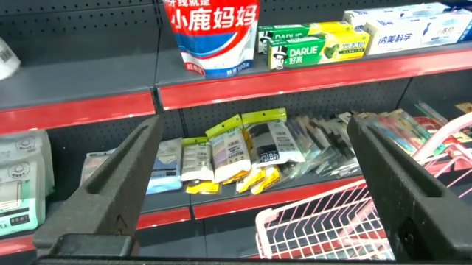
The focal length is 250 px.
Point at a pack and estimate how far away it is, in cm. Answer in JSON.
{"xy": [214, 24], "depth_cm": 37.4}
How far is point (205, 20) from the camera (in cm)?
36.9
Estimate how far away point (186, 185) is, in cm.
77.0
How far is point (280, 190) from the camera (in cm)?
75.9
